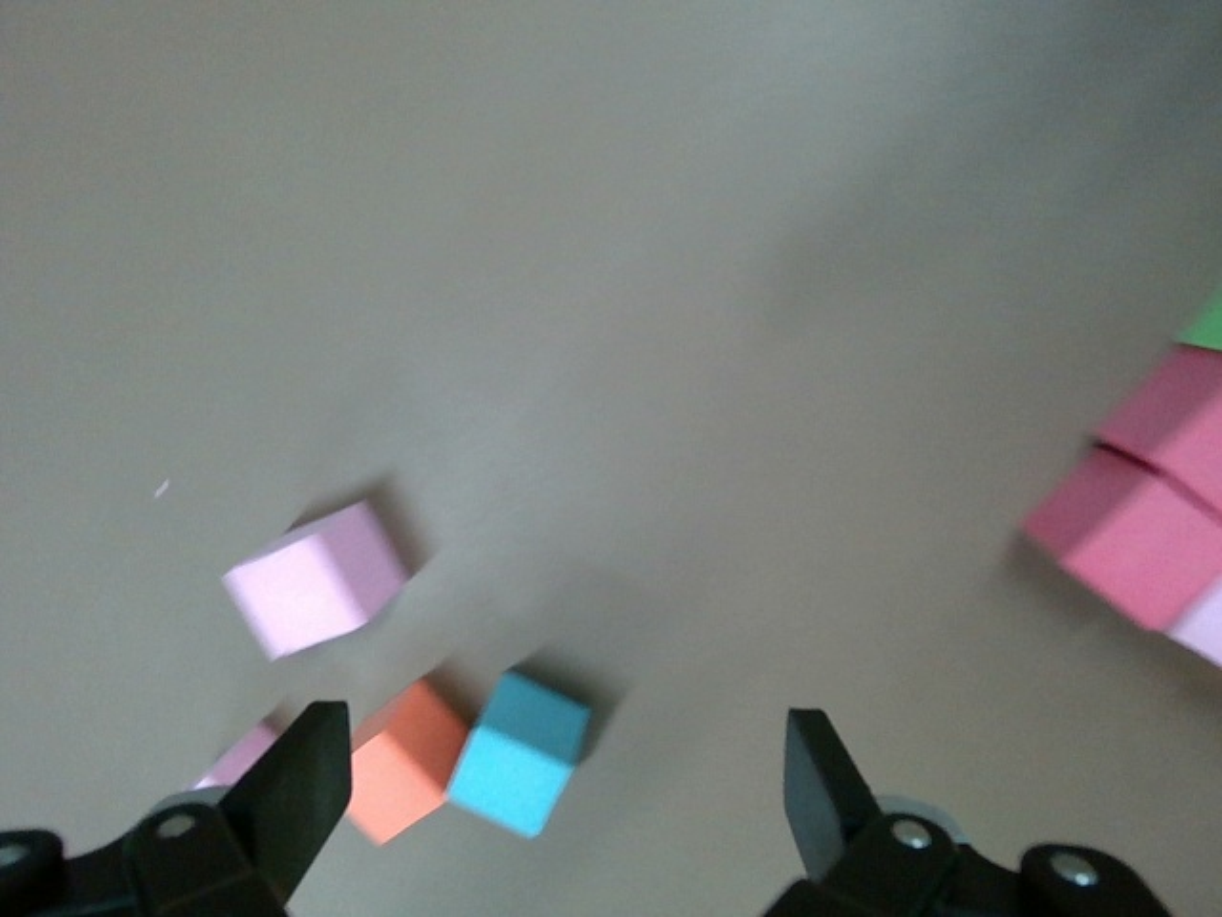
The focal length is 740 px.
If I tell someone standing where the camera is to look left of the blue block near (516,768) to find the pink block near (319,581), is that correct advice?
yes

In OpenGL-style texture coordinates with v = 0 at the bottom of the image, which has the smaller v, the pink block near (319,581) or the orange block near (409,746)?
the orange block

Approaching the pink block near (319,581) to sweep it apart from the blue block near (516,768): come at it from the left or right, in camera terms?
right

